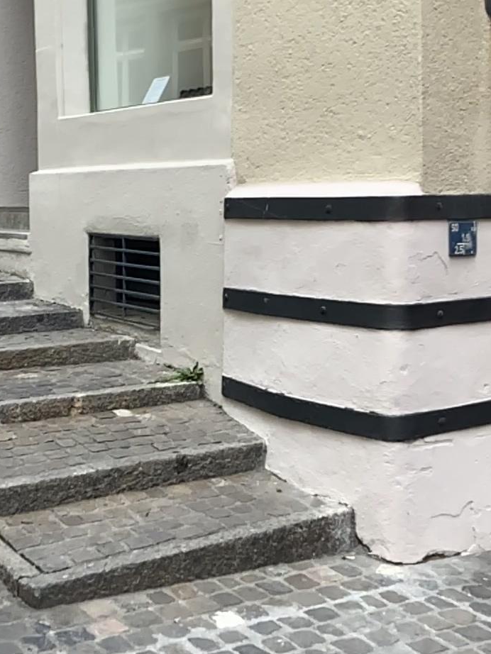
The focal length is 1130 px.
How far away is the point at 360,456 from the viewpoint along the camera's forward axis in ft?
12.4

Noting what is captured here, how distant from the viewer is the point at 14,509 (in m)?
3.62

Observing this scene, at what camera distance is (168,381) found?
4717 mm

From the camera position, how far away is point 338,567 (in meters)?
3.60

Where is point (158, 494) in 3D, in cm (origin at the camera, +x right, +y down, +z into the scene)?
(-30, 56, 381)

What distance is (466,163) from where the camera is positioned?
12.5 ft

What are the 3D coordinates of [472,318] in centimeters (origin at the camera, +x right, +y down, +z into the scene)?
(76, -3, 388)

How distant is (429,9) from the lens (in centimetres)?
367

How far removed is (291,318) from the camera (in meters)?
4.02

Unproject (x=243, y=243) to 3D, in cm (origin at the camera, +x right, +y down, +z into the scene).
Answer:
(-1, -31, 424)

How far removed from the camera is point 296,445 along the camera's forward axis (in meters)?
3.99

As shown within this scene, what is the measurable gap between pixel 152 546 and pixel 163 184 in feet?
6.20

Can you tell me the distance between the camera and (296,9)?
4108mm
